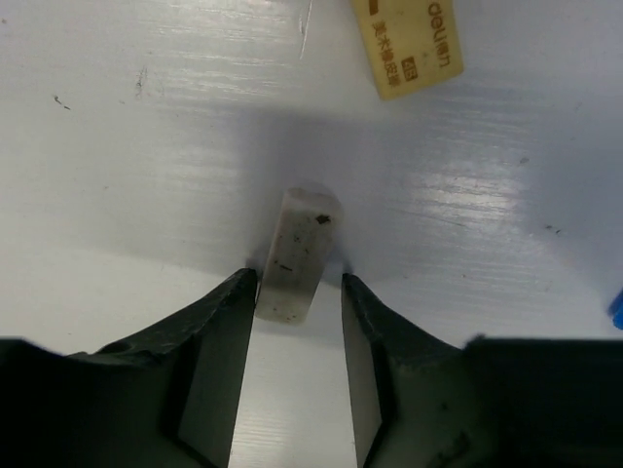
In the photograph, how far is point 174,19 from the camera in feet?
0.33

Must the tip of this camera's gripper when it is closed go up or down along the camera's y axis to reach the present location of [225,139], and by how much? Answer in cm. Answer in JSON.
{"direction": "up", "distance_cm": 4.7}

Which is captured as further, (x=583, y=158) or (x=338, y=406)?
(x=338, y=406)

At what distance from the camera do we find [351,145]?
119mm

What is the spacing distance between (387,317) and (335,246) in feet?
0.16

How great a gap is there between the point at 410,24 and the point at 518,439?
90mm

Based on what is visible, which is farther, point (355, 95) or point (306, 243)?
point (306, 243)

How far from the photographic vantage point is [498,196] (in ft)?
0.41

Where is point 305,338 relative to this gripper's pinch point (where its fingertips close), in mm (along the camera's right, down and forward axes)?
(3, 28, 20)

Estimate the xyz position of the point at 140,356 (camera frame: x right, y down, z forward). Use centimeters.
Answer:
(-2.9, 2.0, 6.5)

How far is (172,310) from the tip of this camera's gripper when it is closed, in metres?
0.06

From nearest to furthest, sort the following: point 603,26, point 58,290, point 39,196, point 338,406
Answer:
point 603,26 < point 39,196 < point 58,290 < point 338,406

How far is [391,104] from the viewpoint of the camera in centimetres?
11.2

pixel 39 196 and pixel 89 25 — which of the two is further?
pixel 39 196

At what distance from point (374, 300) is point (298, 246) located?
3.6 cm

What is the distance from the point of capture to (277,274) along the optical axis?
5.55 inches

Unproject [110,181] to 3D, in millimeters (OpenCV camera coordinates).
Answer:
(-69, -19, 130)

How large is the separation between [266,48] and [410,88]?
0.134ft

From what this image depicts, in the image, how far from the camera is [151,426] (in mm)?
61

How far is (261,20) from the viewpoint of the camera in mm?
101

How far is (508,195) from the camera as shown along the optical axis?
0.414 feet

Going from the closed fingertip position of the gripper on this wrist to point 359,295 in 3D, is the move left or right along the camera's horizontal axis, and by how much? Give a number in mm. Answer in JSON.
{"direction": "right", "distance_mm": 21}

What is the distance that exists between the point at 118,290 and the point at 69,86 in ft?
0.27

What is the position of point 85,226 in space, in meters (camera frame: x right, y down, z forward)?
(-0.084, -0.004, 0.142)

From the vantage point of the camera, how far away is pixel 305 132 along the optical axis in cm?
11.8

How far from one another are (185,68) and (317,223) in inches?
2.42

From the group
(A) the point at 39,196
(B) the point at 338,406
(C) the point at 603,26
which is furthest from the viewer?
(B) the point at 338,406
